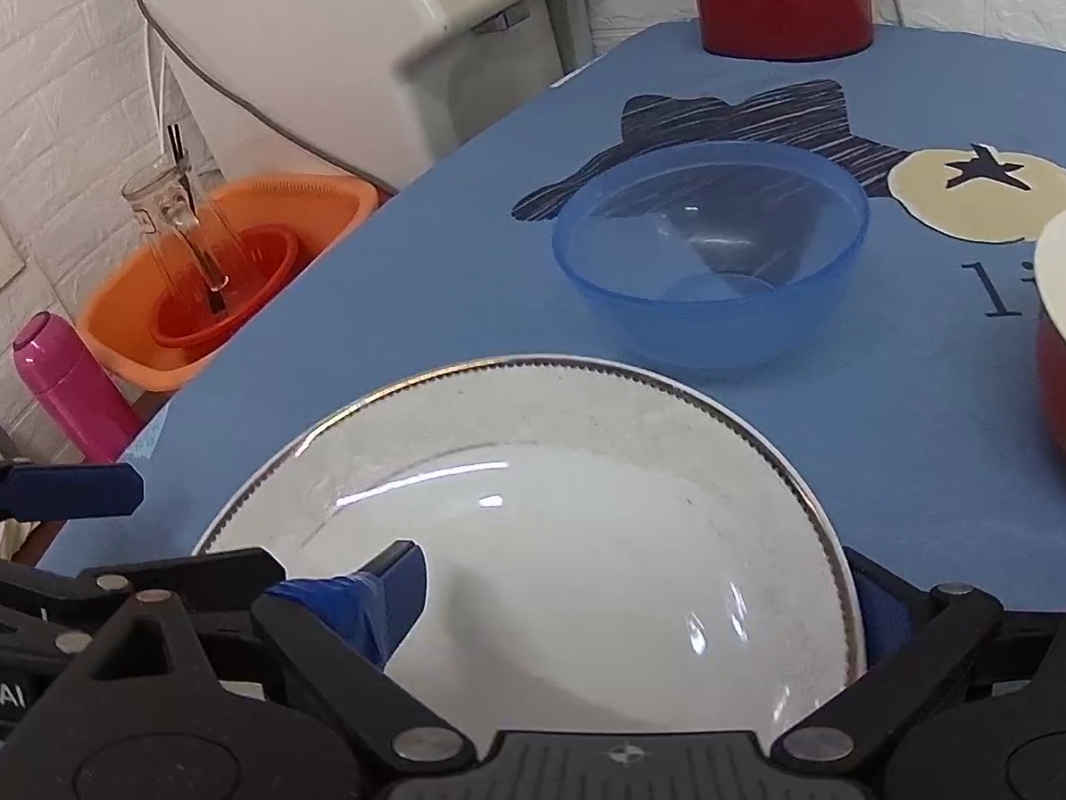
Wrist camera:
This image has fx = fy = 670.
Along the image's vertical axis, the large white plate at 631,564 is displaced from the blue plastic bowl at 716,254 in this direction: down.
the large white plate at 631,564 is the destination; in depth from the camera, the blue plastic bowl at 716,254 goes closer
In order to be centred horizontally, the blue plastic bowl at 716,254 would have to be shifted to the left.
